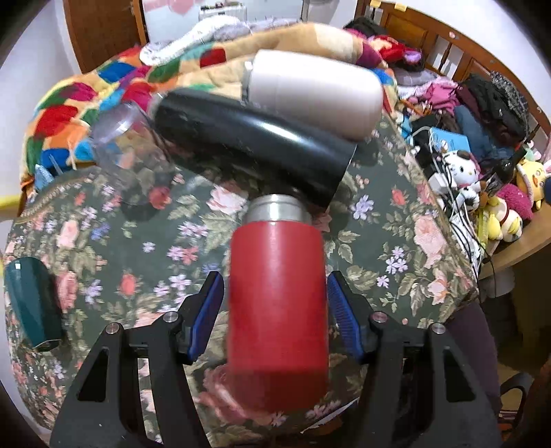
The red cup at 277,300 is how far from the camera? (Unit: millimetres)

95 millimetres

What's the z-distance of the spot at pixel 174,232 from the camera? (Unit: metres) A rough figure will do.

0.17 metres

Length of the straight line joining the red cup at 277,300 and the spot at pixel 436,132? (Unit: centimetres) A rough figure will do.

76 centimetres

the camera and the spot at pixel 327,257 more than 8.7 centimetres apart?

yep

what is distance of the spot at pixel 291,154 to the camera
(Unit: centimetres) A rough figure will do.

14 centimetres

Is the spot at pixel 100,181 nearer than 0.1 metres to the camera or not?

nope

